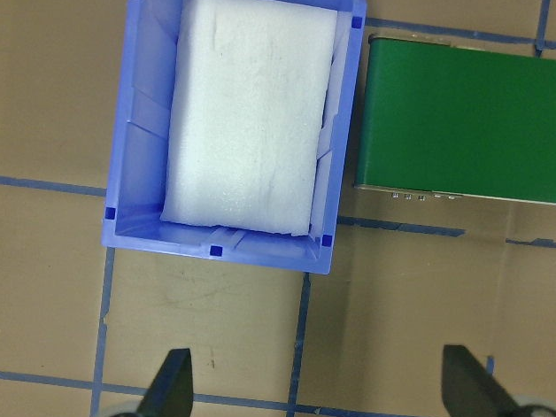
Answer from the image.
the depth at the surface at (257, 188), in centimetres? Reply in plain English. It's about 46.1 cm away.
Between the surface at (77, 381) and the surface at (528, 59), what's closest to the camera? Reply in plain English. The surface at (528, 59) is in front.
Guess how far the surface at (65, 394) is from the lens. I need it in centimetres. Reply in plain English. It's roughly 50.4 cm from the lens.
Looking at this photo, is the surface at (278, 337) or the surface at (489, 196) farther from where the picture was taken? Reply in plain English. The surface at (278, 337) is further.
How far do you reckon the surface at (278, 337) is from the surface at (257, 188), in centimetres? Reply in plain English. About 18.7 cm apart.
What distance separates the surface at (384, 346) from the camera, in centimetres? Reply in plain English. The depth is 50.4 cm.
